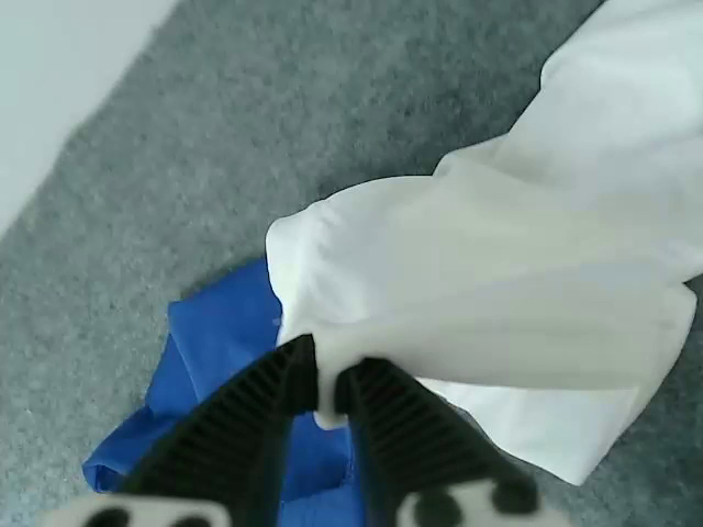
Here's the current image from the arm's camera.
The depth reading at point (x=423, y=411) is 100 mm.
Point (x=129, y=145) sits 376 mm from the camera.
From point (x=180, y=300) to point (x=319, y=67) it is 184 mm.
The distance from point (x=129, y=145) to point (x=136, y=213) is 54 mm.
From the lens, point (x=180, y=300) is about 349 mm away.
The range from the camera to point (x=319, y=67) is 322 mm.
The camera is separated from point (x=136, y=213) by 368 mm.
